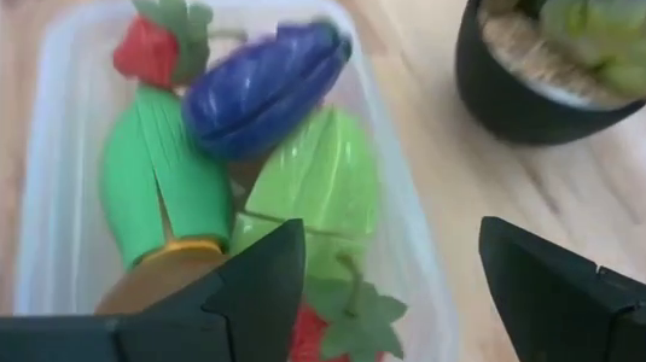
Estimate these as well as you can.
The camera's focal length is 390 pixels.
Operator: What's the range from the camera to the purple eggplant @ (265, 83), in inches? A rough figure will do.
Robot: 5
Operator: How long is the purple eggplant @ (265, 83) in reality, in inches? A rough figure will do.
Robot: 3
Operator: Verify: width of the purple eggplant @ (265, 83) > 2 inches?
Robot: no
